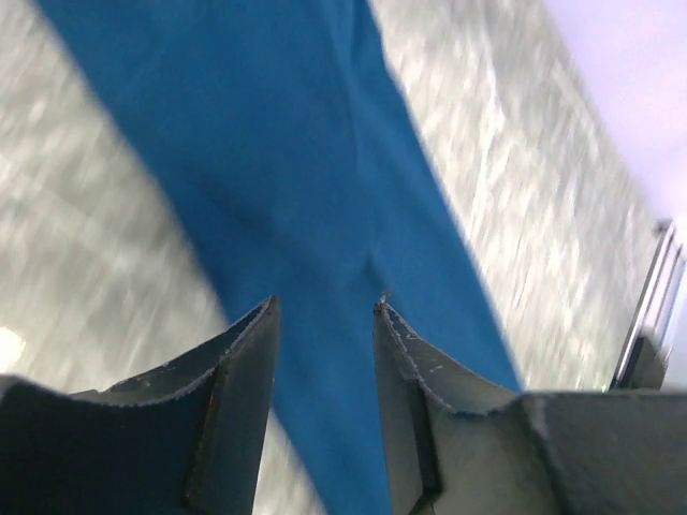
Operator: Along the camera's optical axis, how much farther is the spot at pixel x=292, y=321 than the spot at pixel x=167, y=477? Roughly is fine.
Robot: 20 centimeters.
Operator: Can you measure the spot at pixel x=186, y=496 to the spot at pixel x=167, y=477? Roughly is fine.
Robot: 1 centimeter.
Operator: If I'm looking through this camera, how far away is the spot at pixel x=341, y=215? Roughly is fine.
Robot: 30 centimeters.
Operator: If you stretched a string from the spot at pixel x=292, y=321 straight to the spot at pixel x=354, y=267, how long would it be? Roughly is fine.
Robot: 6 centimeters.
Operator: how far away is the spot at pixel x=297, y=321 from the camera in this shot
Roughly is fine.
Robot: 27 centimeters.
